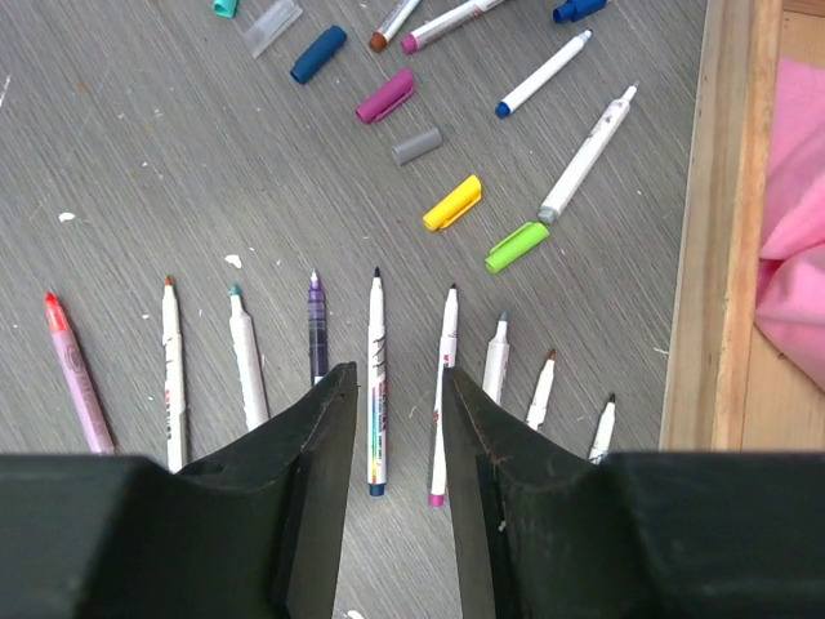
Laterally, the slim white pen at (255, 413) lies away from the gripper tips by 85 millimeters to the left.
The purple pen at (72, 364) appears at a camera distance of 292 millimeters.
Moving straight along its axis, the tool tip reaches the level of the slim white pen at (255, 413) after 63 millimeters.
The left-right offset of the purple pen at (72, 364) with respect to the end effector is 192 millimeters to the left.
